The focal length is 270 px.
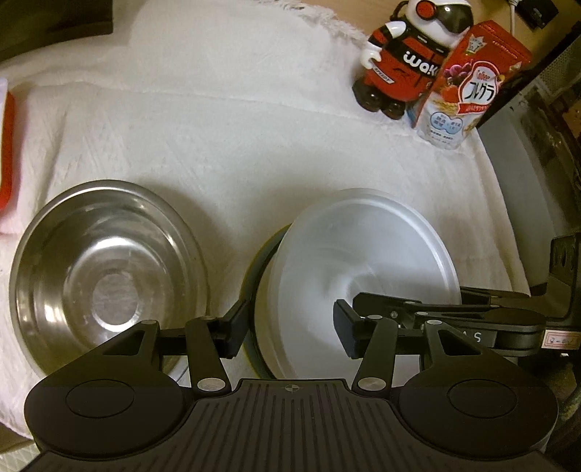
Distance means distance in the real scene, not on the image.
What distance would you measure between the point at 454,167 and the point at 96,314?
0.536 m

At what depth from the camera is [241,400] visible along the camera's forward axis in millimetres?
55

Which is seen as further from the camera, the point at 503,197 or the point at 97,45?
the point at 503,197

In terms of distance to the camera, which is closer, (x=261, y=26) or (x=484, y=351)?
(x=484, y=351)

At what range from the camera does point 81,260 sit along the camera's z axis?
0.194 meters

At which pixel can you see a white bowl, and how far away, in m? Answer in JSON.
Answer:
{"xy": [363, 262], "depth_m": 0.178}

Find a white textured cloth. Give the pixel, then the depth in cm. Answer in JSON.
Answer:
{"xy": [225, 145], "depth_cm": 29.0}

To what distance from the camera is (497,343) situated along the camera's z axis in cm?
11.3

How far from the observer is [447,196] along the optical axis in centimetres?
36.9

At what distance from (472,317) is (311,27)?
1.375 feet

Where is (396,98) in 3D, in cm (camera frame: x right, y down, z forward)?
(15.8, -20.5, 34.7)

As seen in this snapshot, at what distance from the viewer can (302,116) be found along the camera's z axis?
1.102 ft

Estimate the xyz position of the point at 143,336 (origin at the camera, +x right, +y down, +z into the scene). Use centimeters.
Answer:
(-4.9, 3.4, 7.7)

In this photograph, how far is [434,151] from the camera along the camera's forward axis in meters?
0.398

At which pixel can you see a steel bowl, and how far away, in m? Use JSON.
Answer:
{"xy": [108, 269], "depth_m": 0.206}

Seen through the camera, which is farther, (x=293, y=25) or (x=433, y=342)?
(x=293, y=25)

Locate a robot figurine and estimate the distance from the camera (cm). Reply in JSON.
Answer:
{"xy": [411, 61], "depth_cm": 28.0}

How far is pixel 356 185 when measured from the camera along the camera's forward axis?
1.063 feet

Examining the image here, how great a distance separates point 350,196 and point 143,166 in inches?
8.81

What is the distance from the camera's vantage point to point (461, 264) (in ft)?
1.094

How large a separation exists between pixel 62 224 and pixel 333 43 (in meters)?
0.431
